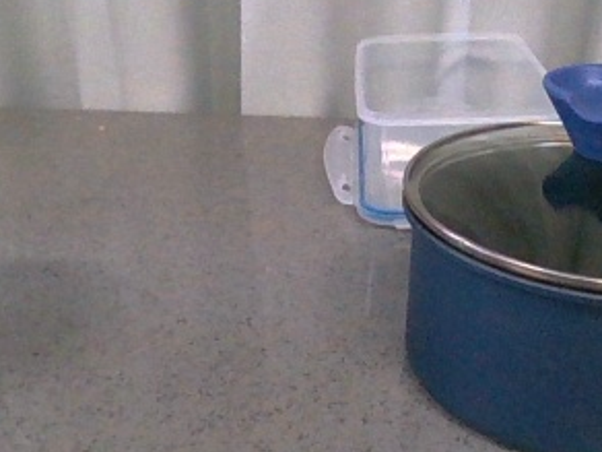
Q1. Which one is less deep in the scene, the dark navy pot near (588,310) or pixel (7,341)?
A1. dark navy pot near (588,310)

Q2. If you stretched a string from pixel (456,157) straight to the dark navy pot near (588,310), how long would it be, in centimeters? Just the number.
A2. 12.1

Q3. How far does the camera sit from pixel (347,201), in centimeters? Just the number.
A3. 56.2

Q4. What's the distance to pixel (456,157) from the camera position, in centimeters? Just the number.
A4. 38.6

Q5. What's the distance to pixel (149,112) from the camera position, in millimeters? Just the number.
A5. 746

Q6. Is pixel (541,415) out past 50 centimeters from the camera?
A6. No.

